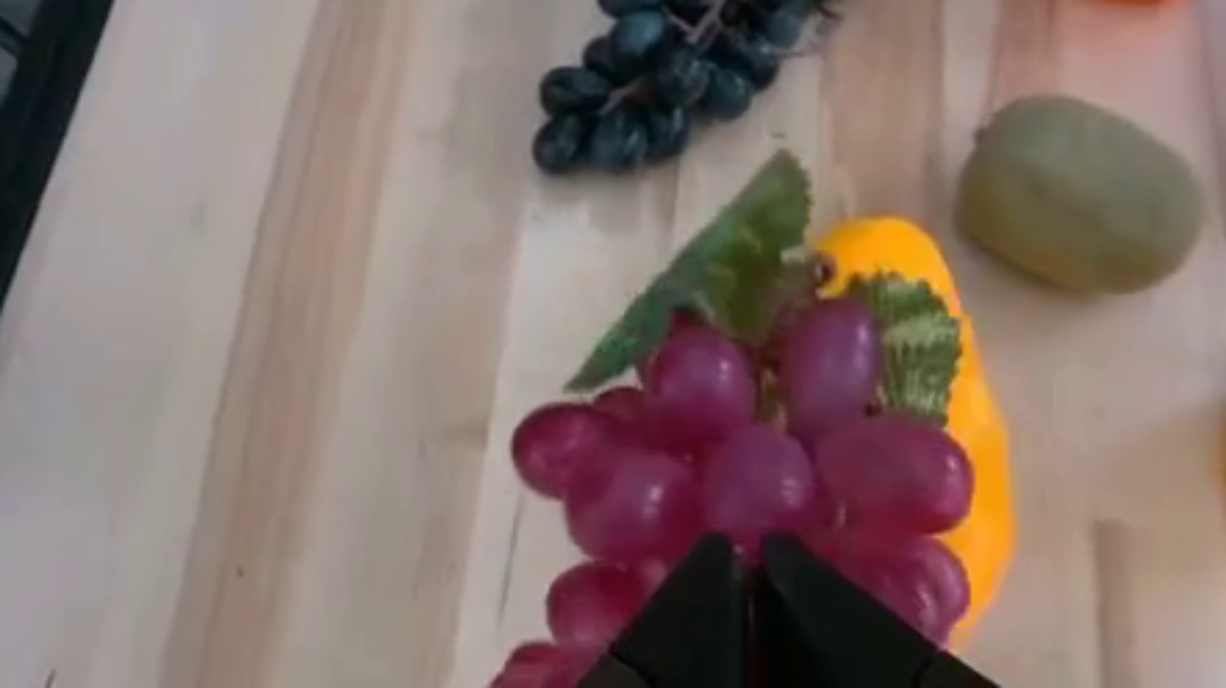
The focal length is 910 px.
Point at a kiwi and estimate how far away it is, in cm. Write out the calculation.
Position in the image: (1080, 192)
Opposite edges: (974, 152), (1190, 245)
Size in pixels = √((1190 − 974)² + (245 − 152)²) = 235 px
Actual size ≈ 6.7 cm
Depth = focal length × actual size / size in pixels = 910 × 6.7 / 235 = 25.9 cm
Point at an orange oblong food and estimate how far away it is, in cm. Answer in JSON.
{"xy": [877, 245], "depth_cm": 23.7}
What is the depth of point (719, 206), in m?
0.28
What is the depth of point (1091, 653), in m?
0.25
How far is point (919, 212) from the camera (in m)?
0.29
